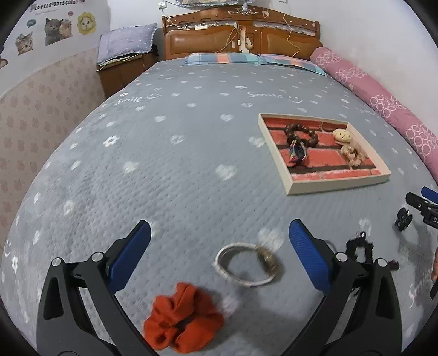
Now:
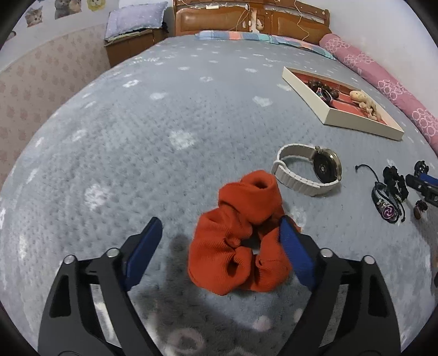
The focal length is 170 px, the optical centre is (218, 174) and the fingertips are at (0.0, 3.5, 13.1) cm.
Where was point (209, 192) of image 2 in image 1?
[163, 282]
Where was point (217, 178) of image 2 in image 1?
[169, 271]
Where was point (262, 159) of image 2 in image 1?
[209, 252]
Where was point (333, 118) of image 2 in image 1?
[297, 189]
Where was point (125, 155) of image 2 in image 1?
[105, 241]
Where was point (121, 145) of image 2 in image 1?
[101, 229]
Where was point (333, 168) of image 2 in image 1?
[268, 268]
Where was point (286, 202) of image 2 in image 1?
[221, 292]
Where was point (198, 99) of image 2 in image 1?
[164, 176]
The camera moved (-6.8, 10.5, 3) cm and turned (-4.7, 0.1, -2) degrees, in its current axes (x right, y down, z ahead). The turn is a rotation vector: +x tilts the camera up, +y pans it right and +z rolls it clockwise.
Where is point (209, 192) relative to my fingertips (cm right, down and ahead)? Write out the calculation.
Same point in image 1: (163, 282)
Lens distortion: too large to triangulate
Estimated depth ≈ 15.9 cm
Right of the camera = (x - centre x) × depth / focal length = (209 - 218) × 15.9 / 170 = -0.8 cm
Down from the camera = (y - centre y) × depth / focal length = (192 - 174) × 15.9 / 170 = 1.7 cm
From the fingertips = (right, down, depth) - fingertips = (-0.8, 1.7, 15.9) - (0.0, 3.5, 13.1) = (-0.8, -1.8, 2.8) cm
Would closing now pinch that exact spot? no
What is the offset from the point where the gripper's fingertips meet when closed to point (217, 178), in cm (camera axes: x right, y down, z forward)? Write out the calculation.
Same point in image 1: (169, 271)
Lens distortion: too large to triangulate
Estimated depth ≈ 17.1 cm
Right of the camera = (x - centre x) × depth / focal length = (217 - 218) × 17.1 / 170 = -0.1 cm
Down from the camera = (y - centre y) × depth / focal length = (178 - 174) × 17.1 / 170 = 0.4 cm
From the fingertips = (right, down, depth) - fingertips = (-0.1, 0.4, 17.1) - (0.0, 3.5, 13.1) = (-0.1, -3.1, 4.0) cm
Would closing now pinch that exact spot? no
